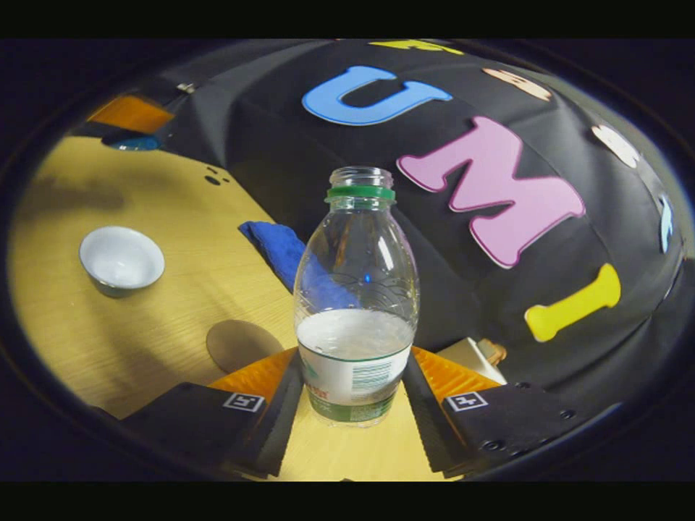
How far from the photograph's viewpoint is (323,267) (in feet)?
0.335

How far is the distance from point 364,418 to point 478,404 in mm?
78

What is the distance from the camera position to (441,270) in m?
0.558

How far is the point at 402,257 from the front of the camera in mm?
105

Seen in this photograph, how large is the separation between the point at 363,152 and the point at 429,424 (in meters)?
0.600

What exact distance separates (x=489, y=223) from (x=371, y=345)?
0.535 meters

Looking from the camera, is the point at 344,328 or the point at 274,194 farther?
the point at 274,194

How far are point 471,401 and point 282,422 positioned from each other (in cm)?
7.7

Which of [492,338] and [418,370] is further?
[492,338]

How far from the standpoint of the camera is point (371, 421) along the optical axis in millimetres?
111

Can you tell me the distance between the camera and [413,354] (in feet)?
0.415

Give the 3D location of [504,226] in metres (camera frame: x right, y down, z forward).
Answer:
(0.391, -0.100, 0.471)

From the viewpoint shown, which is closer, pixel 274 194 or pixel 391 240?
pixel 391 240

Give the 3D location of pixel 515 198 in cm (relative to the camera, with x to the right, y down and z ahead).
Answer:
(41.7, -17.9, 44.3)

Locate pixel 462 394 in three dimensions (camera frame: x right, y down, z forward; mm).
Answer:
(47, 62, 71)

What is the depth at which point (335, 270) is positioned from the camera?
100 millimetres

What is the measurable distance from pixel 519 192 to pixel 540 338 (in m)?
0.511

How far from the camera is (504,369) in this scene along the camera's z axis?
56.9 centimetres

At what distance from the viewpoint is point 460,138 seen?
0.452m

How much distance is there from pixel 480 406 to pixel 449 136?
616 millimetres

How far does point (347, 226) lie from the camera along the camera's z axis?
10.3cm
